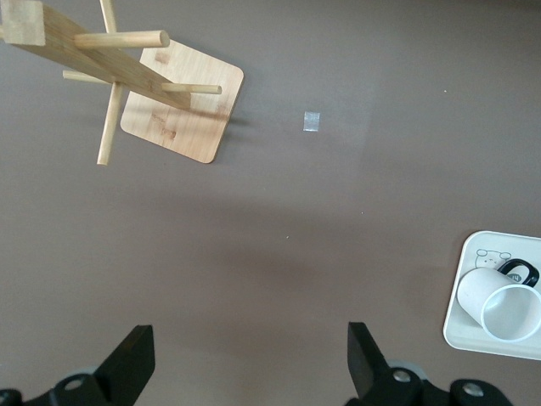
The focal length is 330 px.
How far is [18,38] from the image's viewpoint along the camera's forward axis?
8.02 inches

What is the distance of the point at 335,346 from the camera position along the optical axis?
595mm

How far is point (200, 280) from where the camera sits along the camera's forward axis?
0.584 meters

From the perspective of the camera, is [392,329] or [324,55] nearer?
[324,55]

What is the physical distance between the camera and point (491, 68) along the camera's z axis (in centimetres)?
51.5

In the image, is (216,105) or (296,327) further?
(296,327)

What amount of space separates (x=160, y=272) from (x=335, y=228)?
0.319 m

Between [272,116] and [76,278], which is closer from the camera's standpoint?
[272,116]

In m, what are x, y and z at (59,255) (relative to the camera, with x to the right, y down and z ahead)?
(-0.376, 0.093, 0.586)

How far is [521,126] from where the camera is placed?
52.7 cm

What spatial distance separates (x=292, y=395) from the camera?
0.613 meters

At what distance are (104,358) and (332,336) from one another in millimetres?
428

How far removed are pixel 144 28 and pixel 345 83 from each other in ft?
1.085

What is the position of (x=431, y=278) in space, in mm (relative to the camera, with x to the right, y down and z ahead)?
(281, 132, 569)

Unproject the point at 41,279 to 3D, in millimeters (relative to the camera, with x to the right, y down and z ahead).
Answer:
(-416, 138, 594)

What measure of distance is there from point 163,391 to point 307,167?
1.640 ft

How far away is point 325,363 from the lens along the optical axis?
601mm

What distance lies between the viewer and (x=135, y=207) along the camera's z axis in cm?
56.8

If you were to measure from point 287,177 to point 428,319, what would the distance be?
14.17 inches

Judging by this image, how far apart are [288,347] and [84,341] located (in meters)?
0.381

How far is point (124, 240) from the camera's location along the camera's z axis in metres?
0.578
